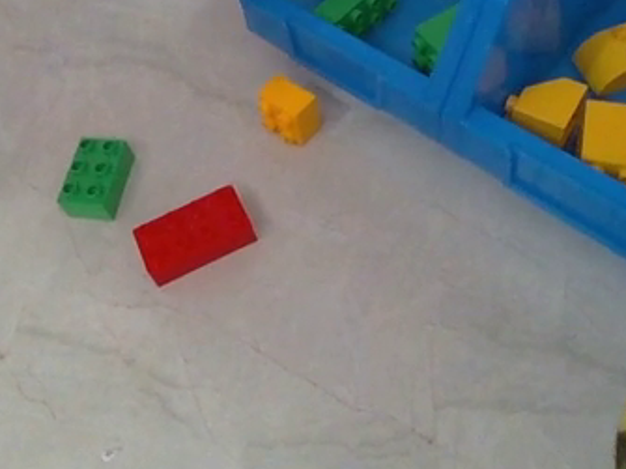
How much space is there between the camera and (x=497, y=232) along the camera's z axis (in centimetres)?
41.1

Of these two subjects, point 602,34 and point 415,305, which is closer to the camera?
point 415,305

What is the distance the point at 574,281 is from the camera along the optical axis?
39.4 centimetres

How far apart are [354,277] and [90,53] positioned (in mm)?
261

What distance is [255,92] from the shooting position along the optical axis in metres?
0.48

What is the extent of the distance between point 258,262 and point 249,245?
0.01m

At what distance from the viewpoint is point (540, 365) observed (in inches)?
14.83

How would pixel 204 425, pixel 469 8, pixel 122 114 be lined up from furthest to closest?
pixel 122 114 → pixel 204 425 → pixel 469 8

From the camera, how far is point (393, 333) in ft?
1.29

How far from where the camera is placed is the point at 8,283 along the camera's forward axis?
1.415 feet

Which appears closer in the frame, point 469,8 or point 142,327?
point 469,8

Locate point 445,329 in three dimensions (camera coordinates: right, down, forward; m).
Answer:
(0.067, 0.048, 0.390)

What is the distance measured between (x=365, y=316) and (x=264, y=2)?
19.5cm

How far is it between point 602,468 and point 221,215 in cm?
22.2

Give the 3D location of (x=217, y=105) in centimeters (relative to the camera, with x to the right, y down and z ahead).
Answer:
(-6.3, -8.5, 47.5)

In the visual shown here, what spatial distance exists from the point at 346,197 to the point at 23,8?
0.31 meters

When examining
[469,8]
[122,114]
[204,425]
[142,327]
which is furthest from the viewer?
[122,114]

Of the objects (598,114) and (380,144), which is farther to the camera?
(380,144)

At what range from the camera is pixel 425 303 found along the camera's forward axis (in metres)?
0.40

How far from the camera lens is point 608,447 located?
0.36m

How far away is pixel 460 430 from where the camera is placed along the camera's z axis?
367 mm

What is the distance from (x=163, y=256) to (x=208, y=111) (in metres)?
0.12

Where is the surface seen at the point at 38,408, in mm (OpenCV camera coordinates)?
(-148, 94, 394)
